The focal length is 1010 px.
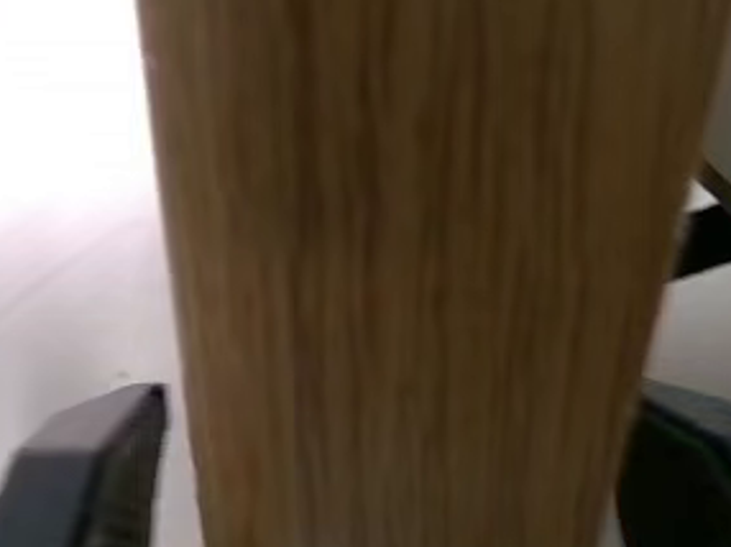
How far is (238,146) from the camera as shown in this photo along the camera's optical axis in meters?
0.061

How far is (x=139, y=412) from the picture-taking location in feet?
0.296

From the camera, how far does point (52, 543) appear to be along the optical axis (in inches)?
2.73

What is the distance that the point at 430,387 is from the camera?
0.066m

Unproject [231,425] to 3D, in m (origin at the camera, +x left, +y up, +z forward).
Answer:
(0.010, -0.011, 0.071)

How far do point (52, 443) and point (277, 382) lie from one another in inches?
1.06

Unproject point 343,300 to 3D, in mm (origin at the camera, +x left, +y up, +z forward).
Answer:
(1, -2, 63)

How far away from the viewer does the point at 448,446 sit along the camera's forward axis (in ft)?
0.224

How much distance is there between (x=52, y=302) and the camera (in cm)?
29.3

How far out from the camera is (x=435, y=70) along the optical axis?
5.8cm

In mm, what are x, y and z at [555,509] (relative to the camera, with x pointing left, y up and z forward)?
(-13, -17, 72)

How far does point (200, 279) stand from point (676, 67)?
0.032 metres

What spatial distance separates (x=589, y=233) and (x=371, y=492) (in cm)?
2.3

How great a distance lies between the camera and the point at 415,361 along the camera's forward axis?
6.5 centimetres

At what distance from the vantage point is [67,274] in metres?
0.302

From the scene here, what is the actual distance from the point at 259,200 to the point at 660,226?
0.025 metres

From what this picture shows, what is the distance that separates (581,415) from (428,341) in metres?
0.012
